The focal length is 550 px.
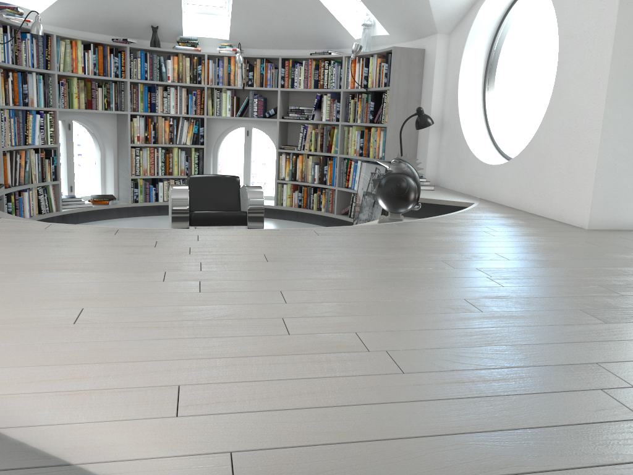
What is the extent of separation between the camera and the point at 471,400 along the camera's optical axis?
3.94ft

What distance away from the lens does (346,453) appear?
0.98 m

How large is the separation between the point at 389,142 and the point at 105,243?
376 centimetres

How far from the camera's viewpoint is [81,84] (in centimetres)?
612

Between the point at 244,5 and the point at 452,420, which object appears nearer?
the point at 452,420

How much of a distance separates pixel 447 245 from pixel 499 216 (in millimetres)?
1206

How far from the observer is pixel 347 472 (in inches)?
36.6

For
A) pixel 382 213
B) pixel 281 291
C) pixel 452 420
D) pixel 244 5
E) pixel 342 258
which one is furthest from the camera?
pixel 244 5

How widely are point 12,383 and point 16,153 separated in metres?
4.84

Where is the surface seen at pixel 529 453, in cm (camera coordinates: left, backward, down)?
(-39, -101, 43)

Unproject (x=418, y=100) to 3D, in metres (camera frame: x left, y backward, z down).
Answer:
(-1.06, -5.67, -1.25)

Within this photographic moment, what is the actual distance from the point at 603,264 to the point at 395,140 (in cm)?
337

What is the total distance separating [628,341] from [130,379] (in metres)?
1.37

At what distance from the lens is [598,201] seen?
341cm

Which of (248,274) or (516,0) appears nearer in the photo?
(248,274)

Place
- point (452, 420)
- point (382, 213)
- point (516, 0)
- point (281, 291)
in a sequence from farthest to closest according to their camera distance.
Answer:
point (382, 213)
point (516, 0)
point (281, 291)
point (452, 420)

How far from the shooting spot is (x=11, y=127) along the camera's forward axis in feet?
16.9

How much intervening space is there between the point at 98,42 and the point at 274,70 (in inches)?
80.4

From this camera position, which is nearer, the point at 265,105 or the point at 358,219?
the point at 358,219

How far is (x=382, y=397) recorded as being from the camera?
1.19 meters

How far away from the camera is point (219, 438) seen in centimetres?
101

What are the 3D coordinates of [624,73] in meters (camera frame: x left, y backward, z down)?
(-1.85, -3.29, -0.88)

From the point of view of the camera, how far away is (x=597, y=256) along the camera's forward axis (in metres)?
2.68
